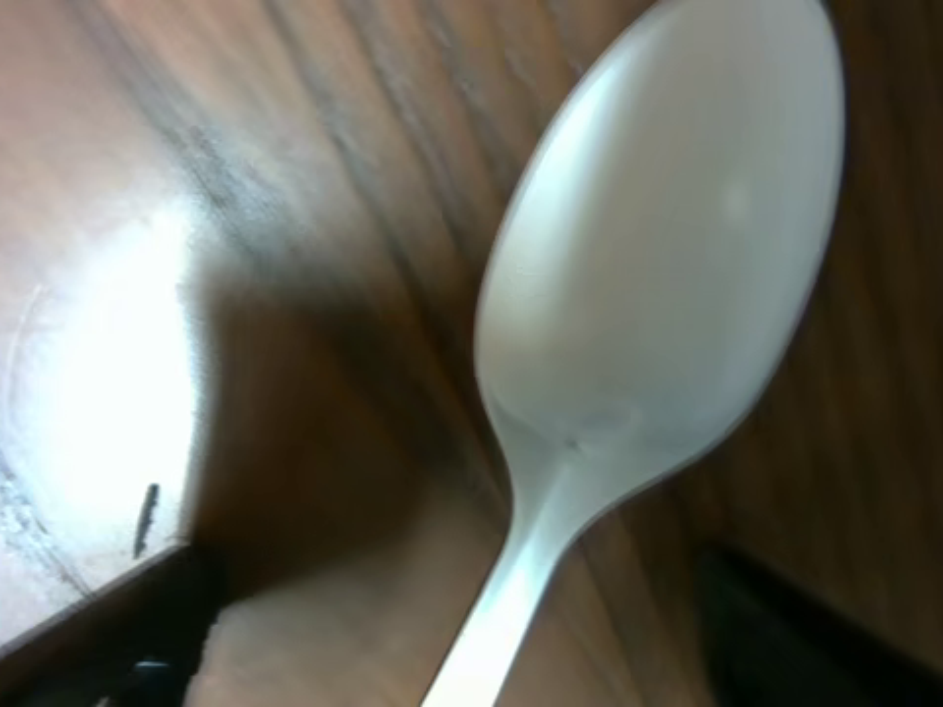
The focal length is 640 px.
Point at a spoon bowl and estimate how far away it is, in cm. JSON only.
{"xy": [659, 236], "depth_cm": 7.6}
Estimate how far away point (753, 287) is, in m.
0.078
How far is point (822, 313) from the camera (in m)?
0.080
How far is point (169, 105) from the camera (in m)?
0.070
